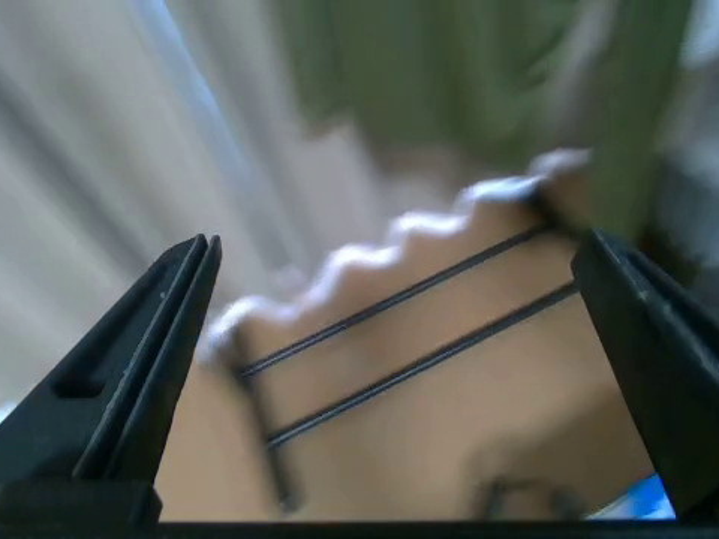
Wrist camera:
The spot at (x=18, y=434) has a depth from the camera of 4 inches.
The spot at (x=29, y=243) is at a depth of 32 inches.
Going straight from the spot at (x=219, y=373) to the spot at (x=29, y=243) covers 17 inches.
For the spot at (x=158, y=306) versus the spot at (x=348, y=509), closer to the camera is the spot at (x=158, y=306).
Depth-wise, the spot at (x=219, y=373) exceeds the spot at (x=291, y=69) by 14 inches.
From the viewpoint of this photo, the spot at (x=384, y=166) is 39 inches away.
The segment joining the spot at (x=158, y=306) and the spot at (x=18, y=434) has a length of 2 inches.
